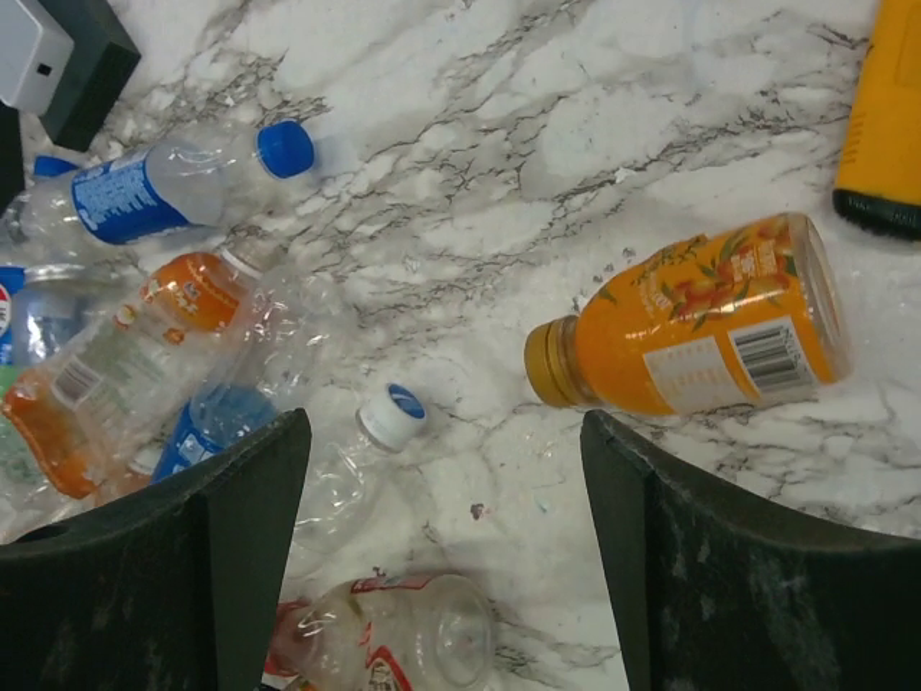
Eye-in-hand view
(1) Suppose the lens is sharp at the distance of the orange juice bottle located at (727, 320). Is the blue-labelled bottle located at (212, 173) blurry from being in front of the focus or behind the focus?
Solution: behind the focus
(2) Which half of the picture would contain the orange juice bottle located at (727, 320), left or right, after a flip that keeps the top and bottom edges where they are?
Solution: left
(3) If a pointer moved straight across the picture from left to right, would it pass the blue-labelled bottle located at (212, 173) before the orange juice bottle located at (727, 320)?
Solution: yes
(4) Would a stick that only spans the distance from the camera to the blue-labelled bottle located at (212, 173) be long enough to touch the orange juice bottle located at (727, 320) from the camera?
Solution: yes
